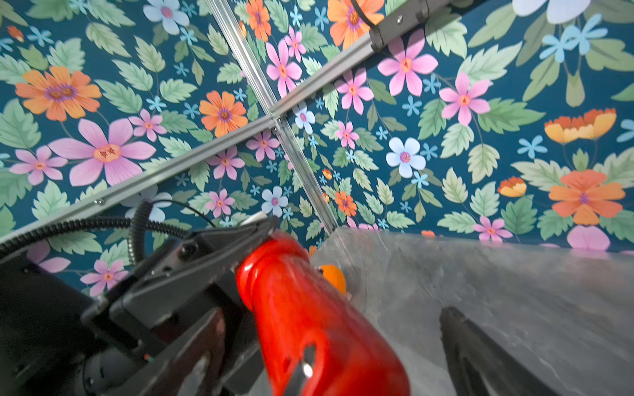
The distance from the camera to the spot at pixel column 323, row 119 is 56.0cm.
The image puts the spot at pixel column 477, row 301 at a depth of 34.0cm.
In this image, the depth of the spot at pixel column 482, row 55 is roughly 30.7cm.
The spot at pixel column 460, row 300 is at a depth of 35.3cm.
Comparing the spot at pixel column 440, row 135 with the spot at pixel column 550, row 336, the object at greater depth is the spot at pixel column 440, row 135.
The camera is separated from the spot at pixel column 381, row 301 by 41.7cm.
